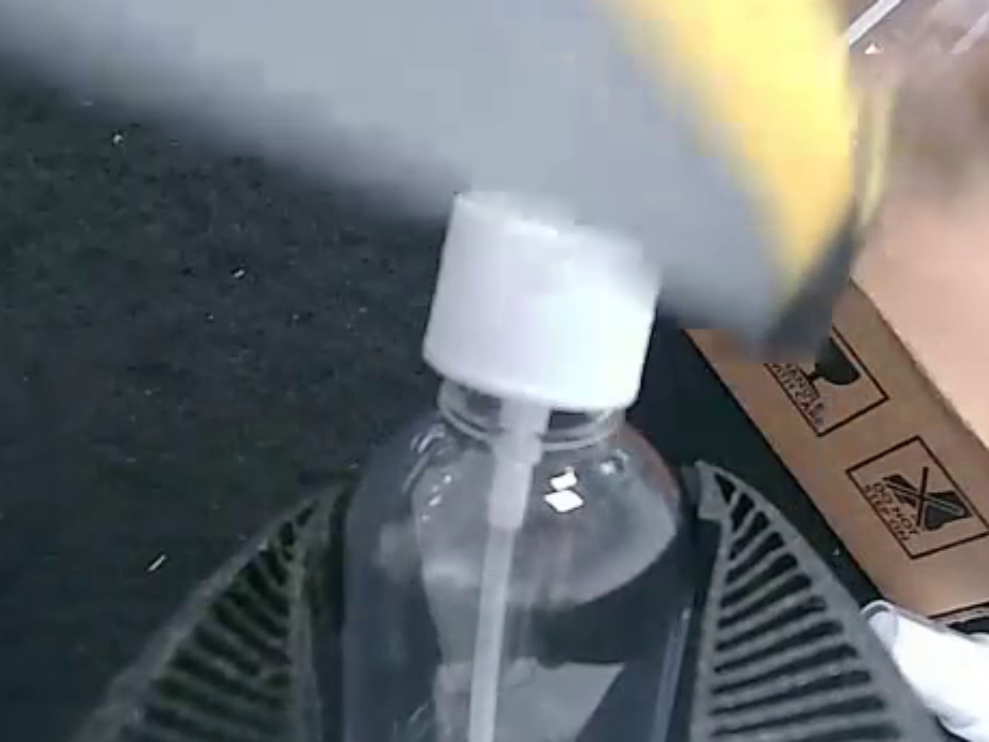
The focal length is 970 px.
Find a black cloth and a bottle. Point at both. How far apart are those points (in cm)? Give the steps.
Black cloth: at (125, 334), depth ≈ 18.4 cm
Bottle: at (519, 596), depth ≈ 11.1 cm
Gap in the image plane ≈ 8.2 cm
Depth gap = 18.4 - 11.1 = 7.3 cm
Straight-line distance = √(gap in the image plane² + depth gap²) = √(8.2² + 7.3²) = 11.0 cm
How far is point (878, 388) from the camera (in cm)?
19.0
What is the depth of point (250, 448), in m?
0.184
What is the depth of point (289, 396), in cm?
19.0
